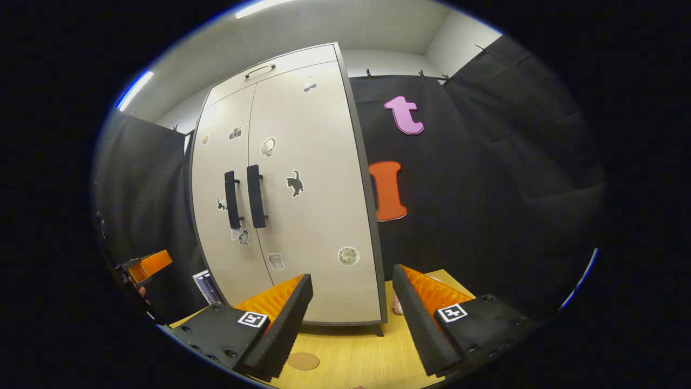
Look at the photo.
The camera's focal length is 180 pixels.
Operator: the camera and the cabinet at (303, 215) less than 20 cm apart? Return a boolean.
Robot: false
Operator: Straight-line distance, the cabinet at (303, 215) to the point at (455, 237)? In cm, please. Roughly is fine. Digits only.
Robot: 83
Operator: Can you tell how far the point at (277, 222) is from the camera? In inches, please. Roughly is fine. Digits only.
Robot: 14
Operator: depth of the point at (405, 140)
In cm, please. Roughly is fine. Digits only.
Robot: 81
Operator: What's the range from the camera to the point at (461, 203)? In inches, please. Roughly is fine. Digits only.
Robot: 30
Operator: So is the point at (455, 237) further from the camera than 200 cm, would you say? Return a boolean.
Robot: false
